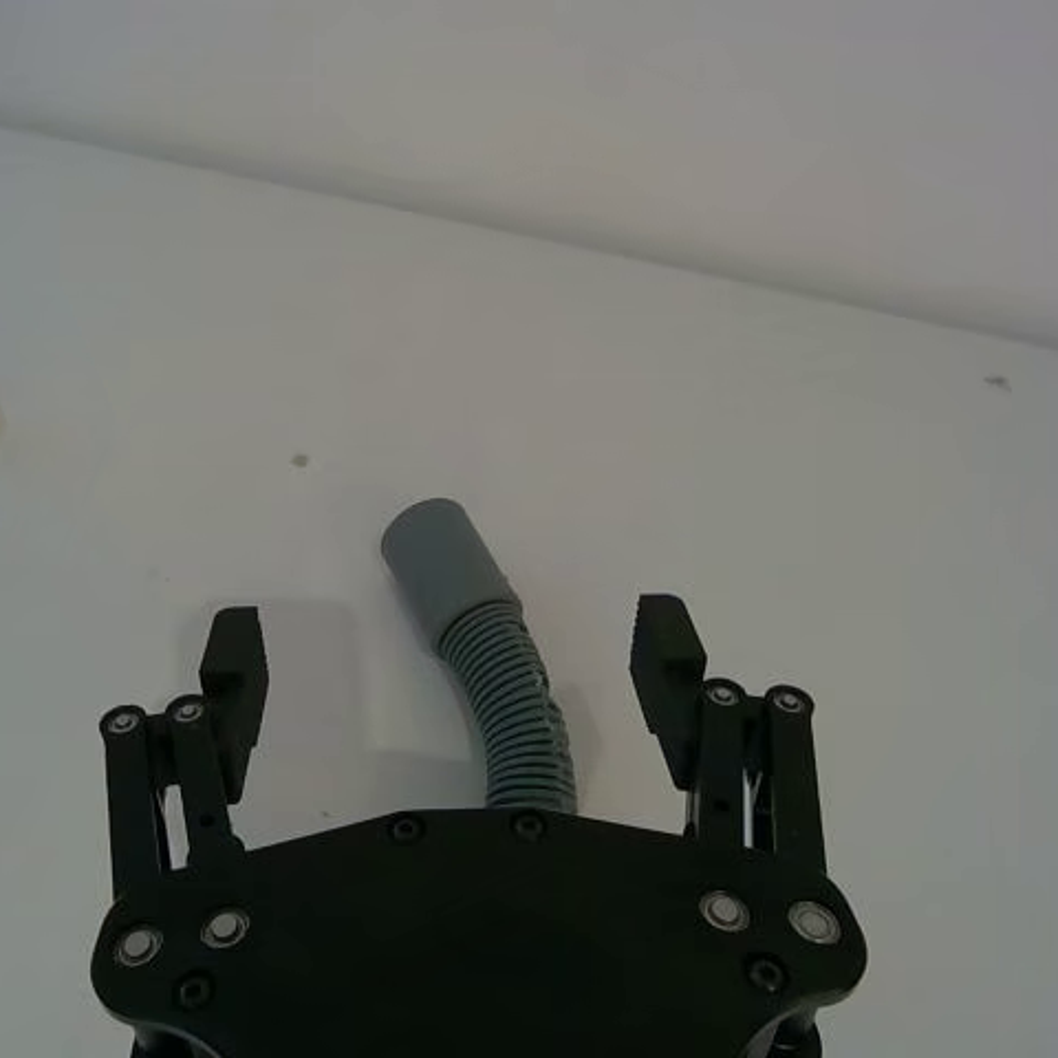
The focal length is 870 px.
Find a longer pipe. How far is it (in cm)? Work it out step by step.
Position in the image: (516, 706)
Edges: (453, 675), (535, 641)
Size in pixels = sqrt((535 - 453)^2 + (675 - 641)^2) = 89 px
Physical size ≈ 2.2 cm
Depth = focal length * physical size / size in pixels = 870 * 2.2 / 89 = 21.5 cm
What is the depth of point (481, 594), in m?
0.217
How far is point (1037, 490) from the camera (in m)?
0.282
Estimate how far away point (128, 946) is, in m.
0.106
